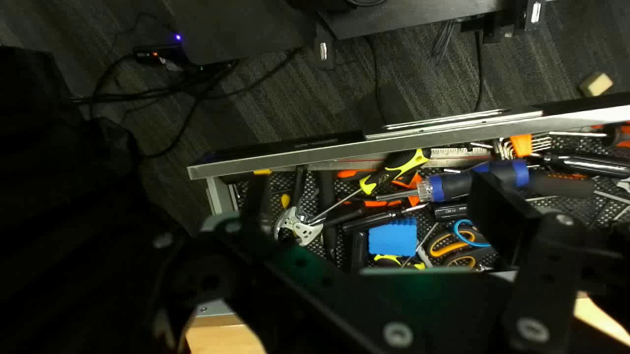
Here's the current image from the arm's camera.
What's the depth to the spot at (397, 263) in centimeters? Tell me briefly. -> It's roughly 56.2 cm from the lens.
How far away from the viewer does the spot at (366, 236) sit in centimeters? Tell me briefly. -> Its depth is about 54.5 cm.
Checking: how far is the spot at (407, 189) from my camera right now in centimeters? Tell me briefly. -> Roughly 51.6 cm.
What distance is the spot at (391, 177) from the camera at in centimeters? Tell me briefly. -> 49.9 cm from the camera.
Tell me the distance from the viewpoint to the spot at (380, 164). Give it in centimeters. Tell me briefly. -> Somewhere near 50.5 cm.
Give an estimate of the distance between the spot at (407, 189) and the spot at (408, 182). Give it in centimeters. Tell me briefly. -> Around 1.0 cm, point to point.
